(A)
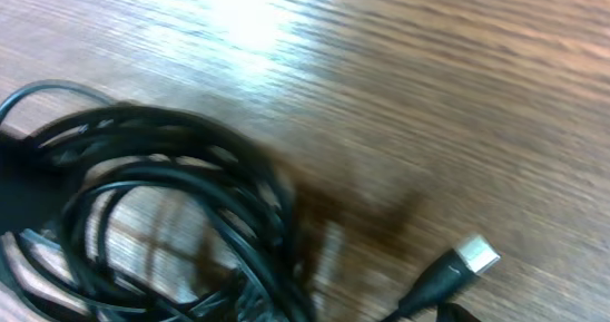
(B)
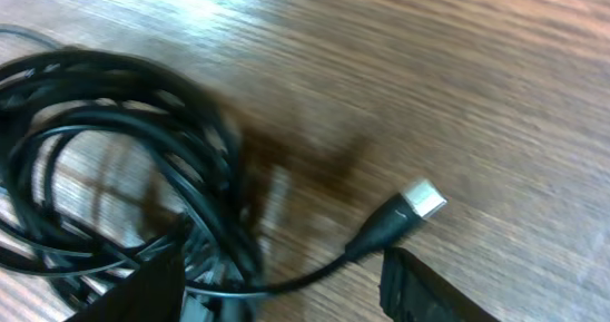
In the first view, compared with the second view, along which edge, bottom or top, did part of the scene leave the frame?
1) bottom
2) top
1

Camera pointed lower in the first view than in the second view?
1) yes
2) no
2

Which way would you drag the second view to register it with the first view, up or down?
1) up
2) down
2

